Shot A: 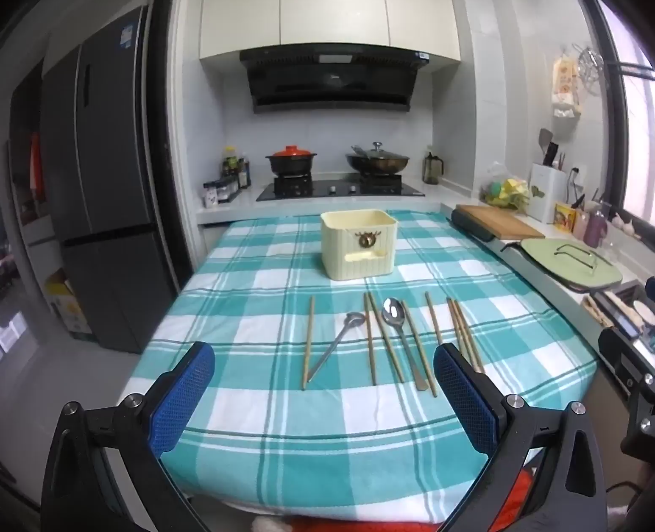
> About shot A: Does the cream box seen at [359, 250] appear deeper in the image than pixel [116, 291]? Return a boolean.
False
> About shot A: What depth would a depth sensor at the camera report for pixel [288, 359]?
I'd estimate 0.379 m.
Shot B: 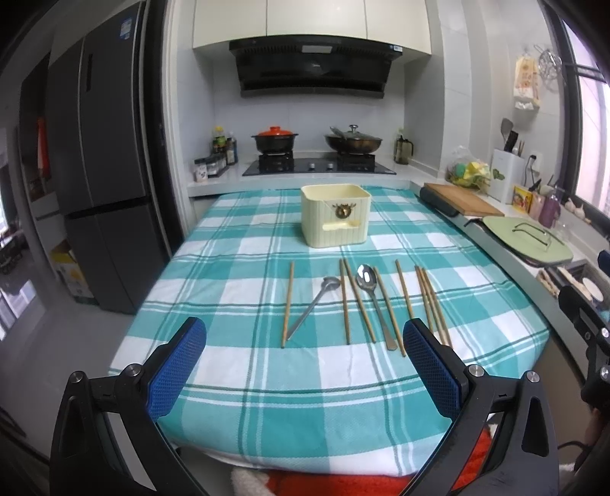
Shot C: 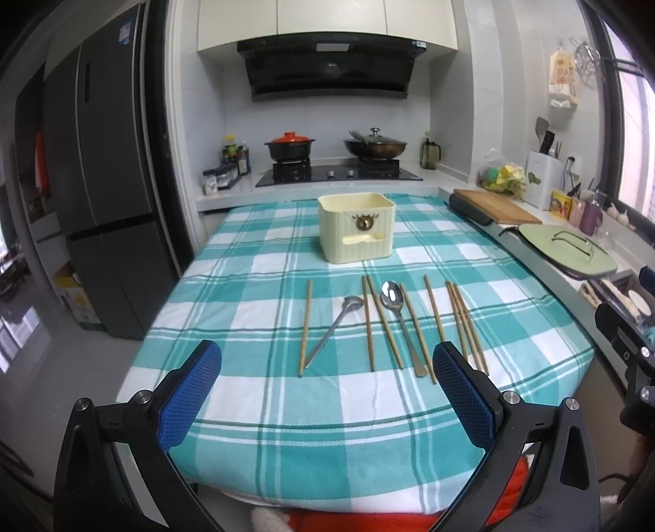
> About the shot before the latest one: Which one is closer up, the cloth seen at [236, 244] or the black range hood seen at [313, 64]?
The closer one is the cloth.
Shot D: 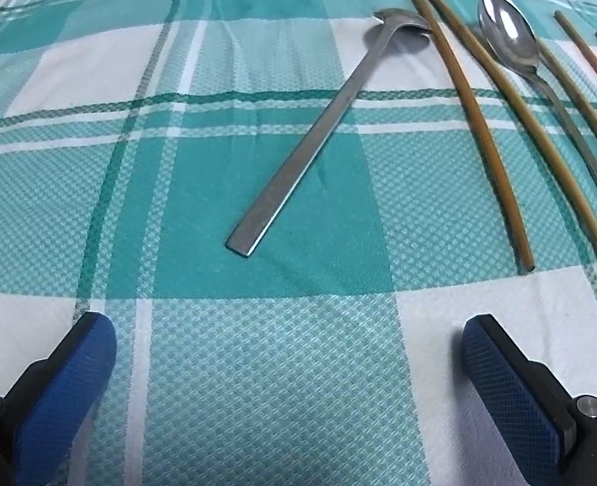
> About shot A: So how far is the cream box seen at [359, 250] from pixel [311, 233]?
Around 0.326 m, point to point.
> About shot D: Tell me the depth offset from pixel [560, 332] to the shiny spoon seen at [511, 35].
The gap is 0.079 m.
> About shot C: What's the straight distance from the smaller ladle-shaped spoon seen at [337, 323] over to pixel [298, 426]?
They're about 0.183 m apart.
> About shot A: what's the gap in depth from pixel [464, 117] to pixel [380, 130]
Pixel [380, 130] sits 0.365 m further back.
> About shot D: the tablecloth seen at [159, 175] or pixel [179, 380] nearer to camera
The nearer one is pixel [179, 380].
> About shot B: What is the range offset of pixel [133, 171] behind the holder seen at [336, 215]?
Pixel [133, 171] is 0.275 m farther back.
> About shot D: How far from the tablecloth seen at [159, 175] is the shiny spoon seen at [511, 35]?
Looks like 0.202 m.
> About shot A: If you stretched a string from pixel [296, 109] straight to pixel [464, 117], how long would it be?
0.880 m or so.
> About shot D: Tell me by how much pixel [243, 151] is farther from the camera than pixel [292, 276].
Something like 0.028 m.
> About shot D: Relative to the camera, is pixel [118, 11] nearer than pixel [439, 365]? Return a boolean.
False
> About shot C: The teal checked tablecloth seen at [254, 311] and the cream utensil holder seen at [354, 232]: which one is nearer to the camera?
The teal checked tablecloth is in front.
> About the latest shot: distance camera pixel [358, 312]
0.116 m from the camera.
